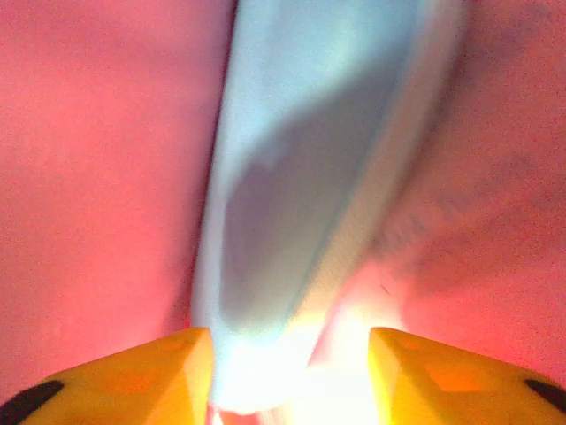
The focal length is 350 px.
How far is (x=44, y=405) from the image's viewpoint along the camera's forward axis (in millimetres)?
57

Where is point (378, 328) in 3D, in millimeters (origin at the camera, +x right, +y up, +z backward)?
(24, -28, -88)

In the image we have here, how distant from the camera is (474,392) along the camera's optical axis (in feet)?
0.195

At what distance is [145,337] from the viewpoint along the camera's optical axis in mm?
147

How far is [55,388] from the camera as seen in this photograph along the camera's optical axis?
6.2 centimetres

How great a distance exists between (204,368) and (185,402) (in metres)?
0.015

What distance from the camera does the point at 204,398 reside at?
0.087 m

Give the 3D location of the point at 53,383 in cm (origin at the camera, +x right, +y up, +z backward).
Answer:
(-4.2, -3.1, -6.3)

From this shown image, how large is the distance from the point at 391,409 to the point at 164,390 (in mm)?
48

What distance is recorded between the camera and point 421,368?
0.220 ft

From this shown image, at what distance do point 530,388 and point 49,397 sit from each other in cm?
8.3

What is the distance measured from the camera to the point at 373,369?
88mm

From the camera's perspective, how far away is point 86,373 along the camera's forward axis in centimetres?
6.7

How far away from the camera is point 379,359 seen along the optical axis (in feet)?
0.272

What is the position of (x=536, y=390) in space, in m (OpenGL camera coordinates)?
(0.044, -0.030, -0.059)
